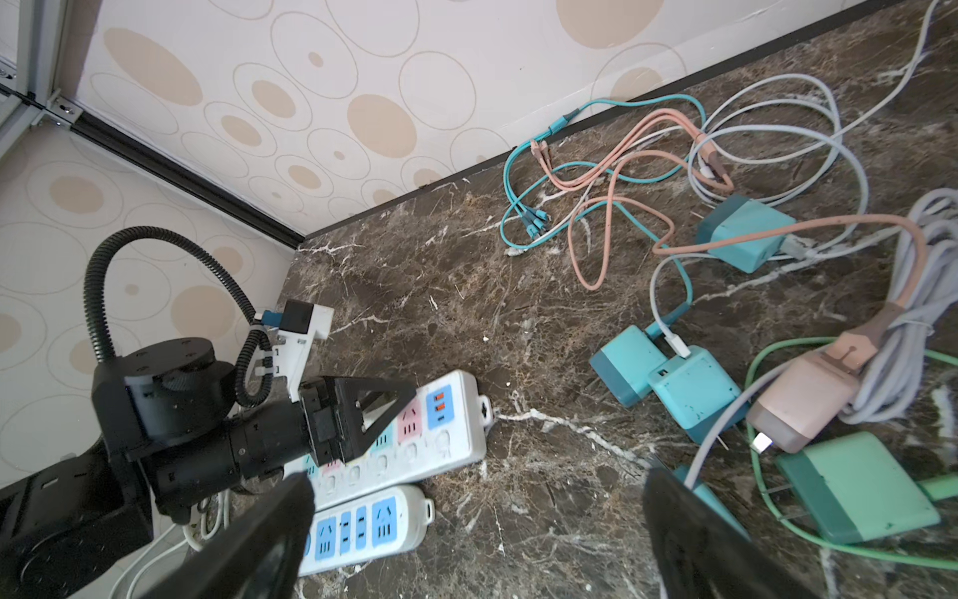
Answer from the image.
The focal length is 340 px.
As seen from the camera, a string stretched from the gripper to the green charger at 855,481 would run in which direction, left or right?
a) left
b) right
b
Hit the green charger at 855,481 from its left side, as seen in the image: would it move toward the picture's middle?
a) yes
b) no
b
